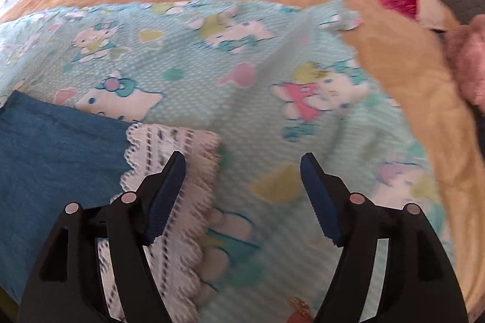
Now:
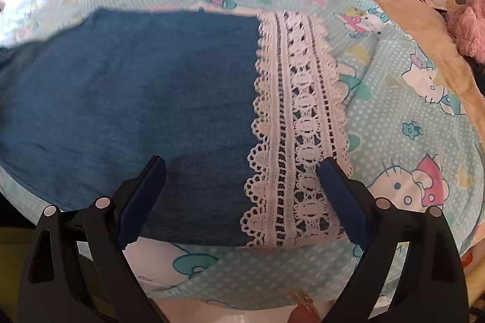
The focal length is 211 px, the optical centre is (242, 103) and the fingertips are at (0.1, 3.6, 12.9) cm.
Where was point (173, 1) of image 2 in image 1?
[78, 78]
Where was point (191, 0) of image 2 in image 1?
[95, 75]
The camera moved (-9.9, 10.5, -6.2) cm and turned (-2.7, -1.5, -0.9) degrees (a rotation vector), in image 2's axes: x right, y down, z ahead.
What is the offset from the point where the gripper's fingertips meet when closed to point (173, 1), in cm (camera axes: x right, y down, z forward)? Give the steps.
Match in image 1: (78, 78)
Lens distortion: too large to triangulate
Estimated depth ≈ 27.1 cm
Right of the camera ≈ -10.1 cm
Down from the camera ≈ -14.9 cm
From the fingertips = (right, down, depth) − fingertips = (-10.1, -14.9, 27.1) − (0.1, 3.6, 12.9) = (-10.2, -18.5, 14.2) cm
Would the fingertips close on that exact spot? no
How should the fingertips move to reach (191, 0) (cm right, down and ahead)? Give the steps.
Match in image 1: (95, 75)
Lens distortion: too large to triangulate
Estimated depth ≈ 27.5 cm
Right of the camera ≈ -7.4 cm
Down from the camera ≈ -15.1 cm
From the fingertips = (right, down, depth) − fingertips = (-7.4, -15.1, 27.5) − (0.1, 3.6, 12.9) = (-7.5, -18.7, 14.6) cm
Would the fingertips close on that exact spot? no
